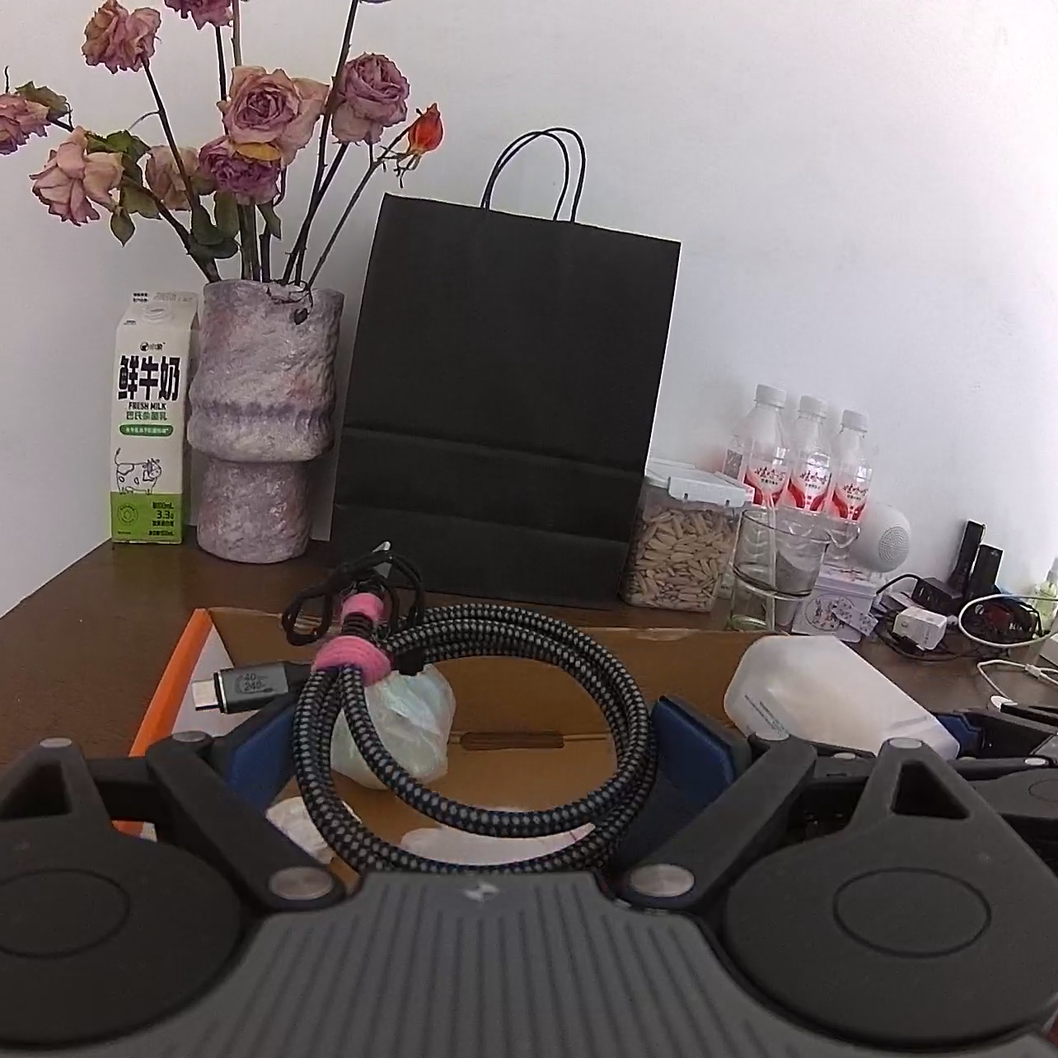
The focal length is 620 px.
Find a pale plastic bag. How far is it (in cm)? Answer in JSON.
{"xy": [412, 712], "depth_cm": 25.4}
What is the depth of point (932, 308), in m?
0.582
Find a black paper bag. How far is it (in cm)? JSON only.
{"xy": [508, 340], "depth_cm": 47.6}
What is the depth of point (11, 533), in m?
0.597
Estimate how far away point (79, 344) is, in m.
0.541
